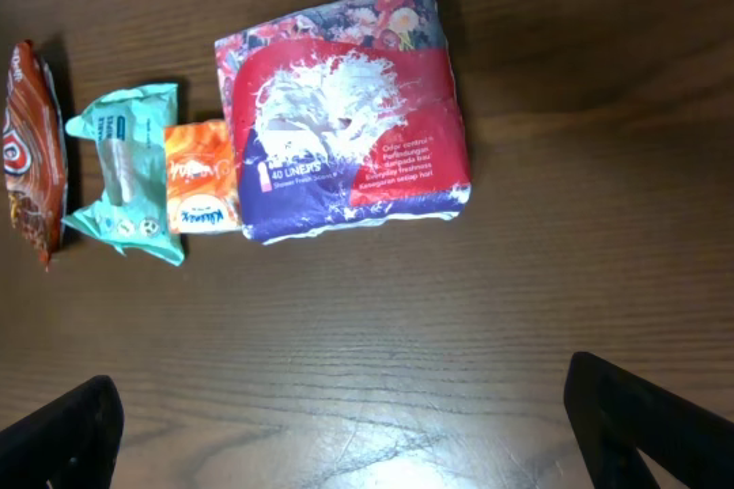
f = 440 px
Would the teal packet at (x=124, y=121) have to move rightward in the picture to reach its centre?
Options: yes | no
yes
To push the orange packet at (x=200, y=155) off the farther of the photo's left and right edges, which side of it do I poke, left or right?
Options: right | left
left
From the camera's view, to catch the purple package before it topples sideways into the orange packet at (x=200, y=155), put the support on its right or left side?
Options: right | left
left
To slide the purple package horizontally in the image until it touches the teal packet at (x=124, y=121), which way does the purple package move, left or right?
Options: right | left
left
